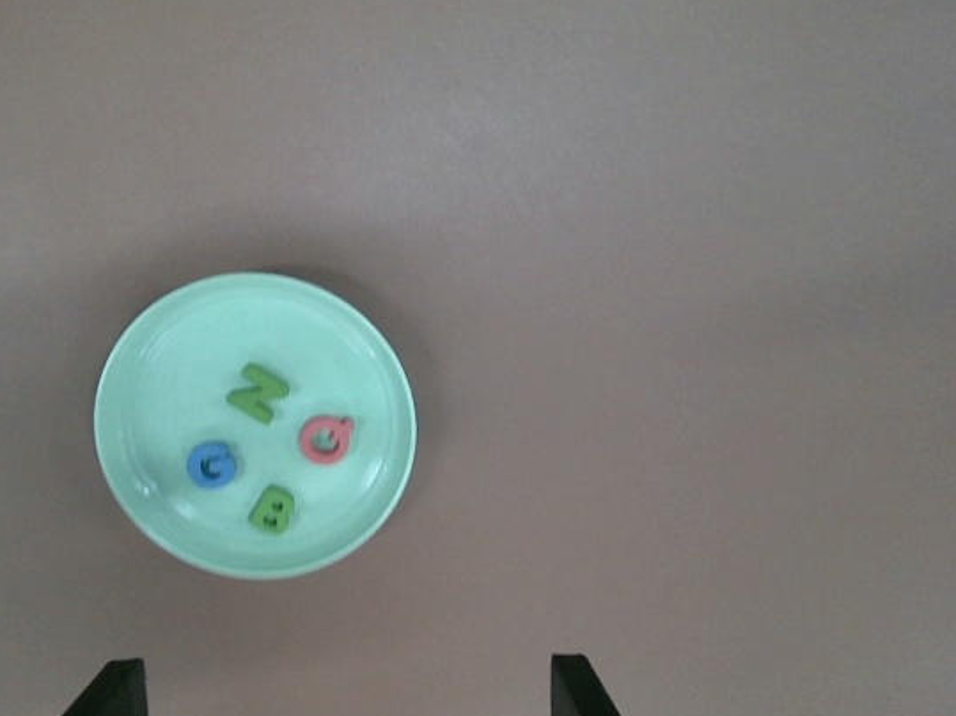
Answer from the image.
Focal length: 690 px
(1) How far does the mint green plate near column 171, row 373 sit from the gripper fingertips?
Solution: I estimate 31.2 cm.
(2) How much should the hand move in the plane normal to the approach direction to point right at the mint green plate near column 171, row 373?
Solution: It's 12.8 cm left and 5.7 cm up in the gripper's frame.
